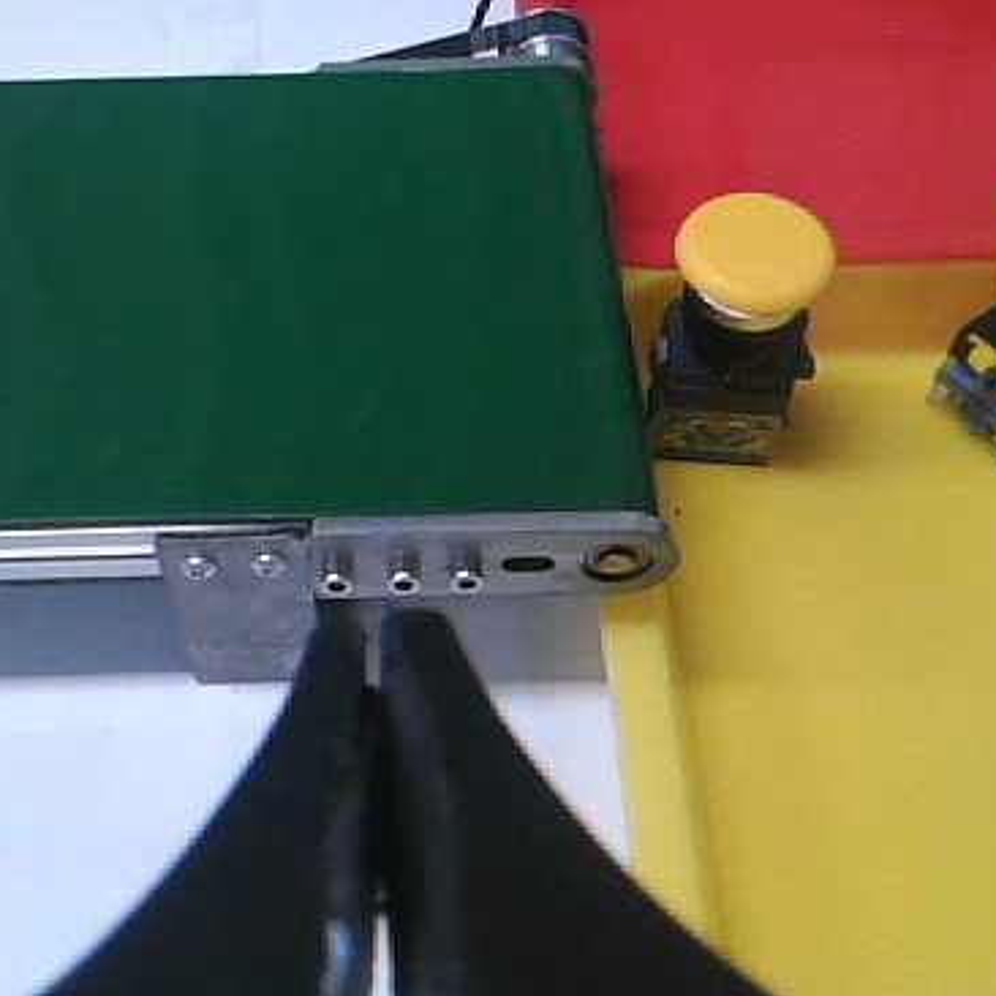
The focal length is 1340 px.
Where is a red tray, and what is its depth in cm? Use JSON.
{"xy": [891, 6], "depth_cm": 50.6}
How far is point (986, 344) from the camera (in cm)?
35.7
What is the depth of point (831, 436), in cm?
38.4
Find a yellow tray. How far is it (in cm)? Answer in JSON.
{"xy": [934, 681], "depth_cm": 33.6}
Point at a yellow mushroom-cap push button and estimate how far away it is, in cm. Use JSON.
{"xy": [752, 251], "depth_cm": 32.6}
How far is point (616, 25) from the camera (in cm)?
50.4
